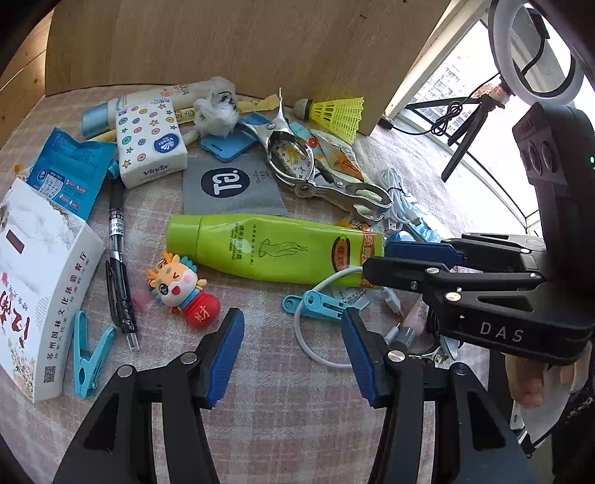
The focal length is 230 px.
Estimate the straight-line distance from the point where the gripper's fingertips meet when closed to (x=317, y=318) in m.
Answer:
0.03

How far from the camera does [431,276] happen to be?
9.8 centimetres

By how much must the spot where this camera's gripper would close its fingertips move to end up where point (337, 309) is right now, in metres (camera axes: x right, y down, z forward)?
(0.028, 0.001, 0.010)

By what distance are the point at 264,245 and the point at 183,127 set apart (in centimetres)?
14.8

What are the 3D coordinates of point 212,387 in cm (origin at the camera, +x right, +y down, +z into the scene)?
(-2.7, 4.6, 6.4)

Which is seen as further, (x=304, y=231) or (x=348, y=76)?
(x=348, y=76)

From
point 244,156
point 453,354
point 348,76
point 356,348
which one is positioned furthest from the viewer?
point 348,76

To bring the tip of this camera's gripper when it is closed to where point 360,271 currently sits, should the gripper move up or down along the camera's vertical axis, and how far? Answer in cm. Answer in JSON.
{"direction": "up", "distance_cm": 2.2}

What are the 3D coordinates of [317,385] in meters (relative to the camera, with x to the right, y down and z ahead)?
(0.016, 0.088, 0.134)

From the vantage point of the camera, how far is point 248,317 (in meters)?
0.14

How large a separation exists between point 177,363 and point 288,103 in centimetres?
27.8

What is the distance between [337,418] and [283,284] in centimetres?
10.5

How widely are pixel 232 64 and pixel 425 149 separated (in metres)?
0.35

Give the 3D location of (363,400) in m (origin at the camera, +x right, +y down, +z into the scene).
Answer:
(0.051, 0.109, 0.138)

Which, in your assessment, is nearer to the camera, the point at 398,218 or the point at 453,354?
the point at 453,354

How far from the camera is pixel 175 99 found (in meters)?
0.16

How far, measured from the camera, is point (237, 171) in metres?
0.17

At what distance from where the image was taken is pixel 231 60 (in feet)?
0.60

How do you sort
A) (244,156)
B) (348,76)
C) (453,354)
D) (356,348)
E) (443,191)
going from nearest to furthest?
(356,348) → (453,354) → (244,156) → (348,76) → (443,191)

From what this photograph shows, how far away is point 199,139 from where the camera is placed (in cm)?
17.2

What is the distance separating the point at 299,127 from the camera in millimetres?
195

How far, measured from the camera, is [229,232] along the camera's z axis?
5.13 inches

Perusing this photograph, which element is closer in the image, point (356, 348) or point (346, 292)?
point (356, 348)

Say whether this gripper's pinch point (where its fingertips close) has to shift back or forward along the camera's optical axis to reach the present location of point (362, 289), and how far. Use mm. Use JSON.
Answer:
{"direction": "forward", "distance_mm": 37}

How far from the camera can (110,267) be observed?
109mm

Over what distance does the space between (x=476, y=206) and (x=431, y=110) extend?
0.729 feet

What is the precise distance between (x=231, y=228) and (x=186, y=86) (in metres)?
0.17
